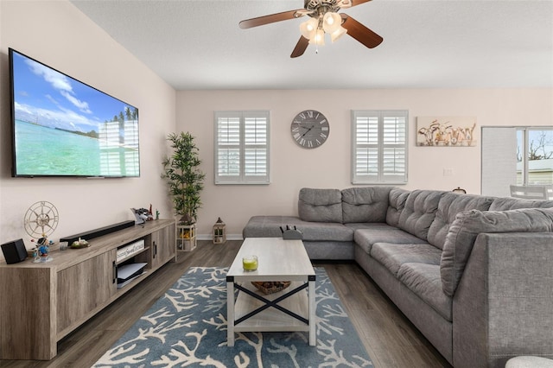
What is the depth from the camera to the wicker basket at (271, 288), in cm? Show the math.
Edge pixels: (251, 283), (291, 283)
True size parallel to the image plane: about 31.7 cm
Size in pixels = 291 - 251 = 40 px
Focal length: about 260 px
Distance = focal length * true size / size in pixels = 260 * 31.7 / 40 = 206.1 cm
